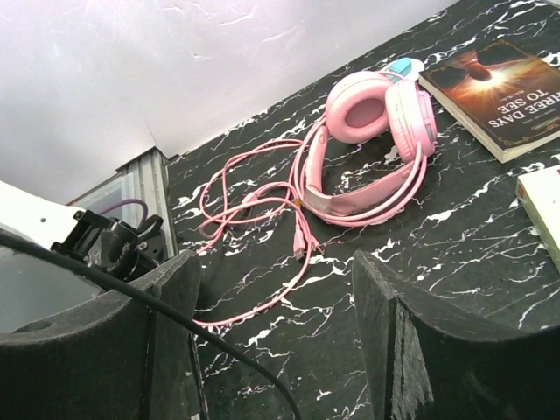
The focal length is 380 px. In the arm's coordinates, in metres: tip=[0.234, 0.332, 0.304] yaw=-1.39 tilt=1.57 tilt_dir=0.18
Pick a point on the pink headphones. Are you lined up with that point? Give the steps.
Pink headphones: at (374, 105)
Where the gripper would land if lowered straight down: (395, 414)
Error right in the image ≈ 0.050 m (measured parallel to the ground, though from here the point appears left of the landing spot)
Error up in the image ≈ 0.367 m
Image right, in the arm's axes = (cos(yaw), sin(yaw)) = (cos(-1.39), sin(-1.39)) = (0.180, -0.984)
Image up, in the arm's axes = (-sin(yaw), cos(yaw)) = (0.984, 0.180)
Move = error right × image right + error up × image up = 0.050 × (0.180, -0.984) + 0.367 × (0.984, 0.180) = (0.370, 0.017) m
Goal = tip + move = (0.234, 0.332) + (0.370, 0.017) = (0.604, 0.349) m
Distance to move = √(0.370² + 0.017²) = 0.370 m
Lined up (within 0.02 m)? 0.370 ≥ 0.02, so no
